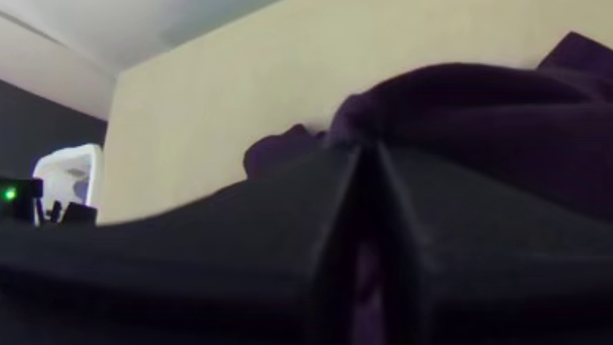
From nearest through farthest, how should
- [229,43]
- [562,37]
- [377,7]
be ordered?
1. [562,37]
2. [377,7]
3. [229,43]

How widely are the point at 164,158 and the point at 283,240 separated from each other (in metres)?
0.66

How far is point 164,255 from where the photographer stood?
4.7 centimetres

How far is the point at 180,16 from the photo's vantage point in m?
0.94

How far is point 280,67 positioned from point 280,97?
0.114ft

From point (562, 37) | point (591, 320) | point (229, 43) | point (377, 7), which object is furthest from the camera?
point (229, 43)

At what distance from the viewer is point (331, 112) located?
487 millimetres

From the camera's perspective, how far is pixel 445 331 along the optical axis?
4.2 cm

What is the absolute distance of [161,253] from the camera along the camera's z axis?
4.7 centimetres

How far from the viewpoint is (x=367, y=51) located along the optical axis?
468 millimetres

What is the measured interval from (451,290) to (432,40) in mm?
403

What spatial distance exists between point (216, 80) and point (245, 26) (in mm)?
73

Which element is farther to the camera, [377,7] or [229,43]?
[229,43]

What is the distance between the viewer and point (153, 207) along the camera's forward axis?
2.254 ft

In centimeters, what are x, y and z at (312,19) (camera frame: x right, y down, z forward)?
(0.5, -15.2, 53.3)

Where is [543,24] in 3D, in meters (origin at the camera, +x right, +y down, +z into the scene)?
(0.166, -0.098, 0.346)

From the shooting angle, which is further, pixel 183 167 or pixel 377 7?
pixel 183 167

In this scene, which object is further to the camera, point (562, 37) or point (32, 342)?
point (562, 37)

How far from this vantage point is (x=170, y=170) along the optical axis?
0.67 m

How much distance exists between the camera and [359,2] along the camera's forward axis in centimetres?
48.9

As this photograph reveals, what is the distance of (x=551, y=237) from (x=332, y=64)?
1.509 ft

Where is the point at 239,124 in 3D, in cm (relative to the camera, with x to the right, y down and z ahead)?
(-7.2, -5.0, 58.5)

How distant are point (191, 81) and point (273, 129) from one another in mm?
198
